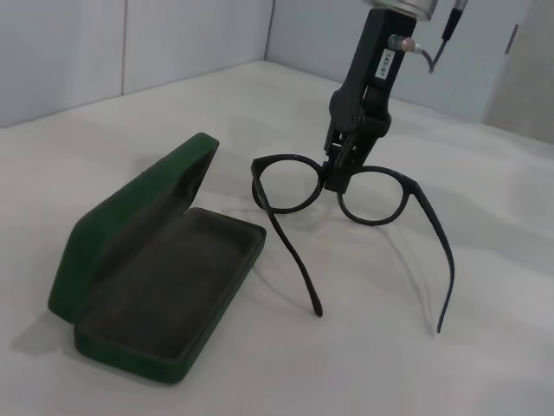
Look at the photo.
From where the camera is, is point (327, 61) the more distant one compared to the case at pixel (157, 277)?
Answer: yes
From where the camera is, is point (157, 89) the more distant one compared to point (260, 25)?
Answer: no
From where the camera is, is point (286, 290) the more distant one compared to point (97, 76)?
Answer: no
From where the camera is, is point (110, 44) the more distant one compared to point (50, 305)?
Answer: yes
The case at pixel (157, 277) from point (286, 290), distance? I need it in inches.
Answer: approximately 3.6 in
